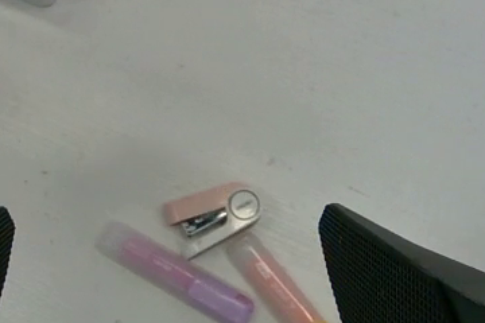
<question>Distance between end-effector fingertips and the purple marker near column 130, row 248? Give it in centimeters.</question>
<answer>Estimated at 23.6 centimeters.</answer>
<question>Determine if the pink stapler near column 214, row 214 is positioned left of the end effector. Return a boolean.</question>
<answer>false</answer>
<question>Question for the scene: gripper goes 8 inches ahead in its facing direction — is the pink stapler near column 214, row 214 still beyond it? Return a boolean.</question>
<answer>false</answer>
